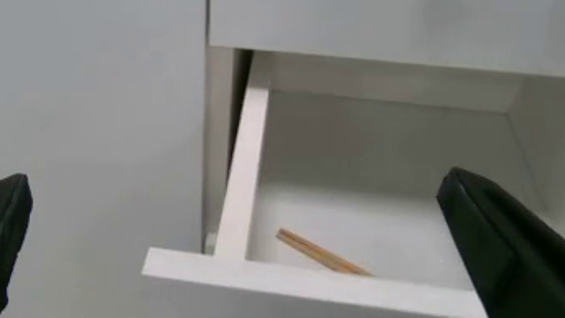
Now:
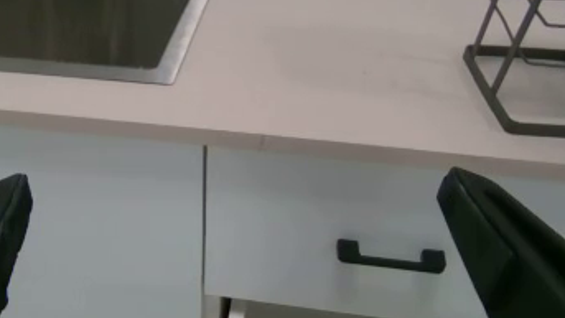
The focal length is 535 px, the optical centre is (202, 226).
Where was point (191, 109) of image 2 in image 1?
out of view
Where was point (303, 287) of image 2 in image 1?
[363, 9]
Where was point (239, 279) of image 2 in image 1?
[261, 1]
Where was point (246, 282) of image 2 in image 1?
[271, 6]
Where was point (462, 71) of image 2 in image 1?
out of view
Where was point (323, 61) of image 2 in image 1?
out of view
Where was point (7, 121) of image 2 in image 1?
out of view
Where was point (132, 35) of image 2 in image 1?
out of view
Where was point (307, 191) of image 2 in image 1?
out of view
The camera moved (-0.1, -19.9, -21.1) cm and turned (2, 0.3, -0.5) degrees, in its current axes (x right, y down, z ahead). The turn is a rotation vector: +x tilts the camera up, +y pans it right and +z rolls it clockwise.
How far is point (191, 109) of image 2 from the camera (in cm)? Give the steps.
In image 1: out of view, so can't triangulate
Depth ≈ 46.4 cm
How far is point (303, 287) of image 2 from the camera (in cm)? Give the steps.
In image 1: (363, 9)
Lens distortion: small
Without the rotation = (363, 9) rotated by (-2, -0.3, 0.5) degrees = (360, 32)
Shift in y = 32 − 287 = -255 px
Pixels from centre = 32 − 226 = -194 px
Depth = (focal length × move down − pixels from centre × move ahead) ÷ shift = (535 × (-19.9) − (-194) × (-21.1)) ÷ (-255) = (-10646.5 − 4093.4) ÷ (-255) = -14739.9 ÷ (-255) = 57.8 cm
